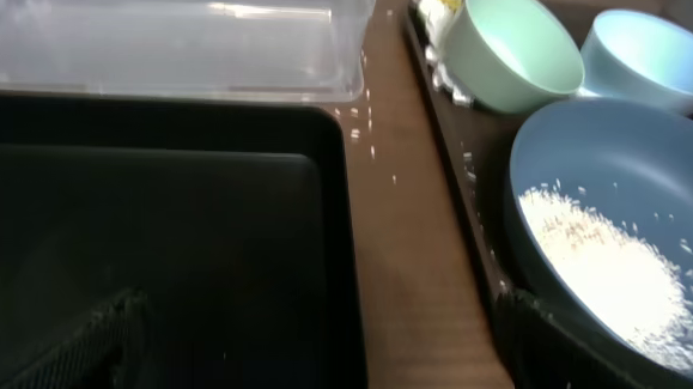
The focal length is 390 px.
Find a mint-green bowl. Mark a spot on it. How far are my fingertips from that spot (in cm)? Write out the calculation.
Where the fingertips would meet: pixel (319, 312), depth ~ 9.5 cm
Mint-green bowl: pixel (536, 70), depth ~ 34.6 cm
Ahead = object depth - fingertip depth = 34.6 - 9.5 = 25.1 cm
Right of the fingertips ~ 19.2 cm
Down from the fingertips ~ -12.7 cm
Distance = sqrt(ahead**2 + right**2 + down**2) = sqrt(25.1**2 + 19.2**2 + (-12.7)**2) = 34.1 cm
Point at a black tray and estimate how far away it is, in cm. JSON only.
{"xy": [174, 199], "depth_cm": 24.2}
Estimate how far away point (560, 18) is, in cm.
43.5
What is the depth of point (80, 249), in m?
0.215
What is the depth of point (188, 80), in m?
0.295
